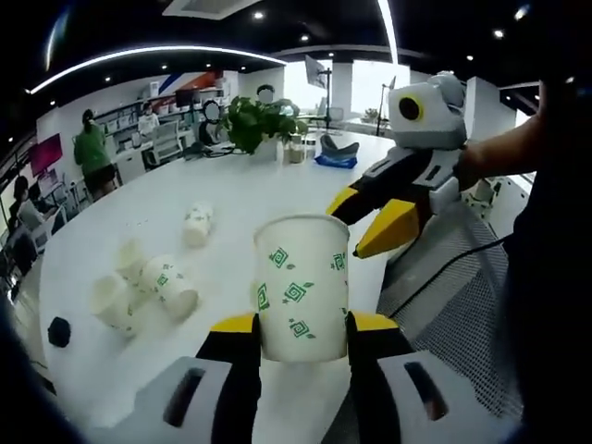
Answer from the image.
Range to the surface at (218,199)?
0.539 m
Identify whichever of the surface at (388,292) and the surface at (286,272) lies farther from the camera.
the surface at (388,292)
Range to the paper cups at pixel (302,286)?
0.095 m
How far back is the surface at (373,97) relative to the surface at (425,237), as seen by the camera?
3.997 m
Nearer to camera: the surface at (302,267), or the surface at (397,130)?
the surface at (302,267)
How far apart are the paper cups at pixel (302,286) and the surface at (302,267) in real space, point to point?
0.010 m
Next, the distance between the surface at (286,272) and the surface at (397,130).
0.174 m
